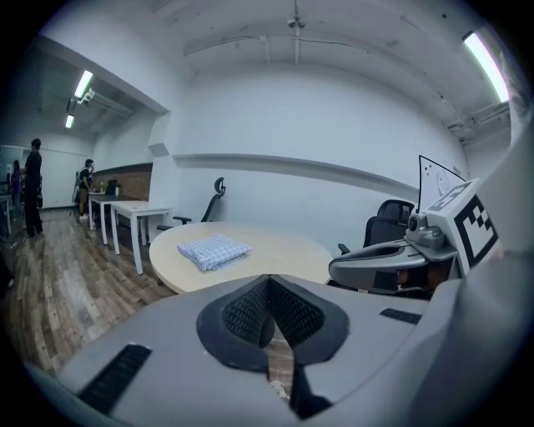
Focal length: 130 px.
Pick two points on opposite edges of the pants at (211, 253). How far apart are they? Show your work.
True size ≈ 23.5 cm
Opposite edges: (187, 259), (246, 245)
Apparent size = sqrt((246 - 187)^2 + (259 - 245)^2) = 61 px
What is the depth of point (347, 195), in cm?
137.5
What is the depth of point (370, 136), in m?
1.152
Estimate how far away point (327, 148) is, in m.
1.234
